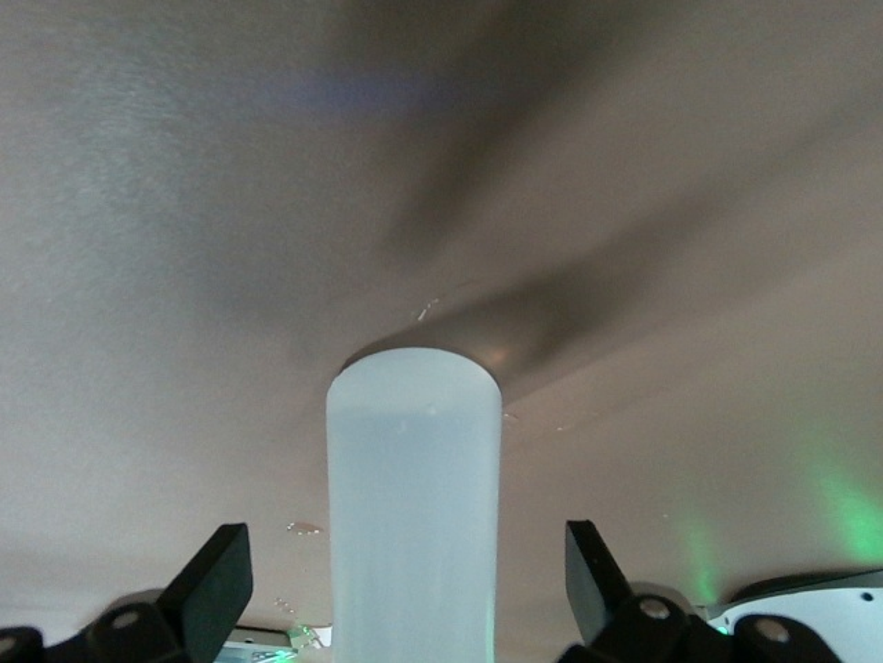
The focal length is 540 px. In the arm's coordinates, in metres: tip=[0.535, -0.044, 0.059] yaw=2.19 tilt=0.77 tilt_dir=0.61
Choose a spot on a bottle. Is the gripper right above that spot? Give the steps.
Bottle: pixel (414, 511)
Where the gripper would land: (412, 442)
Offset right in the picture ≈ 0.002 m
Offset up in the picture ≈ -0.005 m
Picture right, in the arm's axes = (cos(yaw), sin(yaw)) = (cos(2.19), sin(2.19)) = (-0.580, 0.814)
Picture up, in the arm's axes = (-sin(yaw), cos(yaw)) = (-0.814, -0.580)
Move = offset right · picture right + offset up · picture up = 0.002 · (-0.580, 0.814) + (-0.005) · (-0.814, -0.580) = (0.003, 0.005) m
Goal = tip + move = (0.535, -0.044) + (0.003, 0.005) = (0.538, -0.039) m
Length of the move = √(0.003² + 0.005²) = 0.006 m
Lined up (within 0.02 m)? 0.006 < 0.02, so yes
